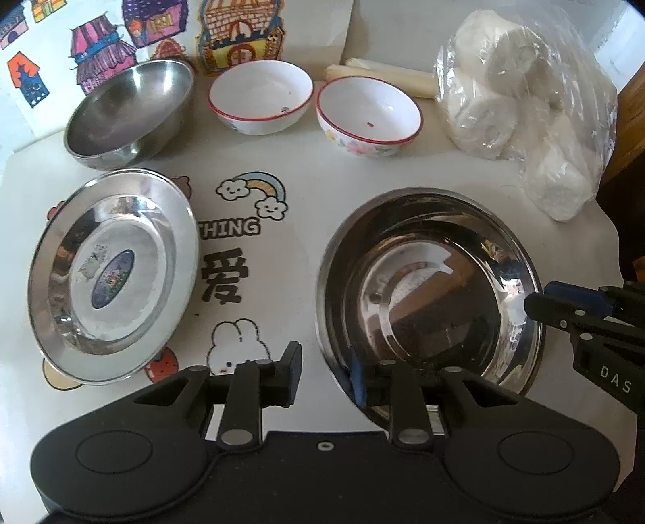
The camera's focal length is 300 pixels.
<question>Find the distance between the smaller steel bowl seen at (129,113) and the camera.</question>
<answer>It's 20.4 cm away.</answer>
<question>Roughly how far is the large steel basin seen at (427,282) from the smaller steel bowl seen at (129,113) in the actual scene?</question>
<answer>Looks like 29.5 cm.</answer>
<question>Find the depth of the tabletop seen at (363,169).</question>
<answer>23.8 cm from the camera.</answer>
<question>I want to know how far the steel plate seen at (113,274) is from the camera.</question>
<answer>It's roughly 18.7 cm from the lens.</answer>
